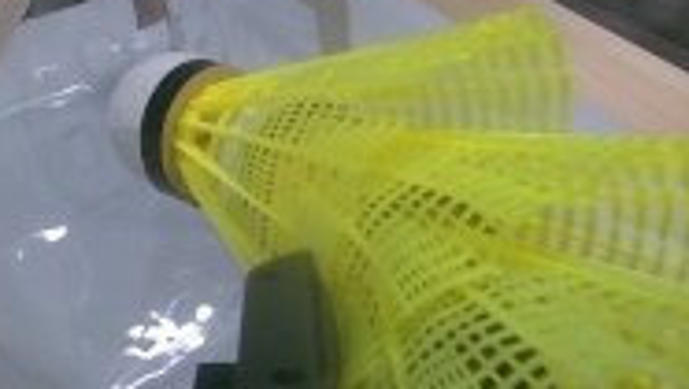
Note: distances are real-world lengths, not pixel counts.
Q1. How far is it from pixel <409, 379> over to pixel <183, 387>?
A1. 9.5 inches

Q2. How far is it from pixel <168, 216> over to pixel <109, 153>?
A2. 2.3 inches

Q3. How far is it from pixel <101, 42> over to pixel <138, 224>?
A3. 6.2 inches

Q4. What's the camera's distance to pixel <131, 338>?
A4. 12.8 inches

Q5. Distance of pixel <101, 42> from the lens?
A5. 19.0 inches

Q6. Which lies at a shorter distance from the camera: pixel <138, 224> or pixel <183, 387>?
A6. pixel <183, 387>

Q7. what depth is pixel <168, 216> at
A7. 14.9 inches

